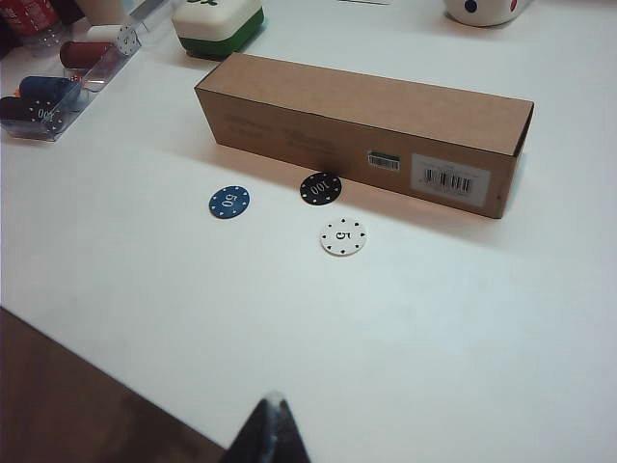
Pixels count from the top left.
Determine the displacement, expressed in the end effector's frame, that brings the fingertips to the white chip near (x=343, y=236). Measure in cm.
2.9 cm right; 11.4 cm down; 24.7 cm forward
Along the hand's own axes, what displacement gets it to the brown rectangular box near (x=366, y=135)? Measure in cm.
4.6 cm right; 3.8 cm down; 28.1 cm forward
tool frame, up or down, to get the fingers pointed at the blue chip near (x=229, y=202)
down
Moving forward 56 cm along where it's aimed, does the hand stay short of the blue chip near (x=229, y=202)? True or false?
false
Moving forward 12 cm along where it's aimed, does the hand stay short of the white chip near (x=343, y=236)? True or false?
true
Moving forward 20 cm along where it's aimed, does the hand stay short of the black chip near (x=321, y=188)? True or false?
true
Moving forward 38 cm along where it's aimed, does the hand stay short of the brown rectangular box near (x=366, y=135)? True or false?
false
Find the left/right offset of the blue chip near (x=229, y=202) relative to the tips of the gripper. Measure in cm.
7.6 cm left
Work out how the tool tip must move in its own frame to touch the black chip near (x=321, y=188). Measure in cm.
0.9 cm right; 9.6 cm down; 30.2 cm forward
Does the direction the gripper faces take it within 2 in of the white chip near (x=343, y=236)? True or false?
false
